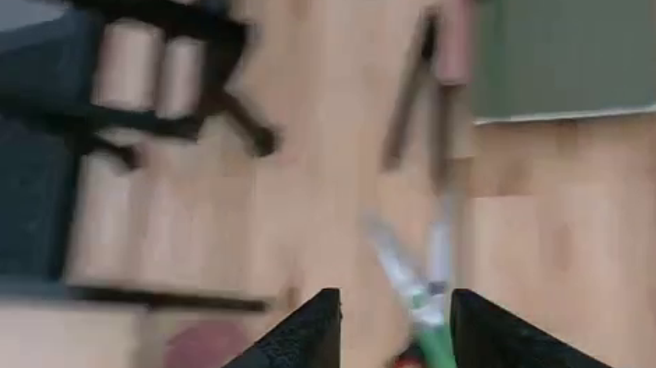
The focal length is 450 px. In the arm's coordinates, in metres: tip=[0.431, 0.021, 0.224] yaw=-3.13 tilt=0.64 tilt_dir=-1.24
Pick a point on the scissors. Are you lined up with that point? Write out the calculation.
Scissors: at (427, 354)
Going straight down, the gripper lands at: (447, 336)
Offset right in the image ≈ -0.012 m
Offset up in the image ≈ -0.013 m
Image right, in the arm's axes = (cos(yaw), sin(yaw)) = (cos(-3.13), sin(-3.13)) = (-1.000, -0.012)
Image up, in the arm's axes = (-sin(yaw), cos(yaw)) = (0.012, -1.000)
Move = offset right × image right + offset up × image up = -0.012 × (-1.000, -0.012) + (-0.013) × (0.012, -1.000) = (0.012, 0.013) m
Goal = tip + move = (0.431, 0.021) + (0.012, 0.013) = (0.443, 0.034) m
Distance to move = √(0.012² + 0.013²) = 0.018 m
Lined up (within 0.02 m)? 0.018 < 0.02, so yes
